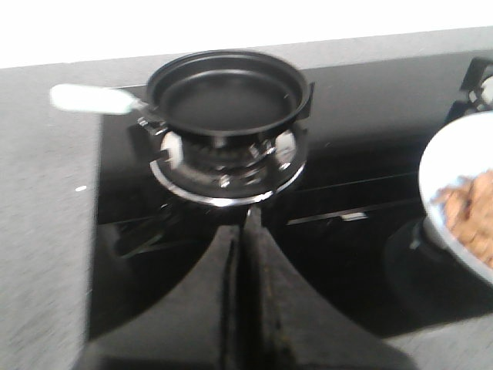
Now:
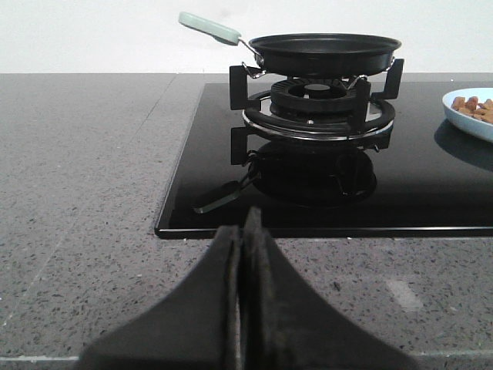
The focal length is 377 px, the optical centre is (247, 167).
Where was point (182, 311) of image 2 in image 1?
on the gripper
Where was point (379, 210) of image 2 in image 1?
hidden
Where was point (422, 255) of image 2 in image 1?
out of view
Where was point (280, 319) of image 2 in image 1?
on the gripper
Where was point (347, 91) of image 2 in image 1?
[258, 148]
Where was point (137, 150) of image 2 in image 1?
[38, 248]
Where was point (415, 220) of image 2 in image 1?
hidden
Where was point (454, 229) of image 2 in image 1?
hidden
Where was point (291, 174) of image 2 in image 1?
hidden
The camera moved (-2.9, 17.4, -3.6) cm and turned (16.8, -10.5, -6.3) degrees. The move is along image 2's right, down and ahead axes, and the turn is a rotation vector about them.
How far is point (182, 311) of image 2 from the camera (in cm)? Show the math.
Same point in image 1: it moves with the camera, so can't triangulate
Depth ≈ 7.0 cm
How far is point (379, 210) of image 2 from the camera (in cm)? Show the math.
Same point in image 1: hidden, so can't triangulate
Depth ≈ 27.1 cm
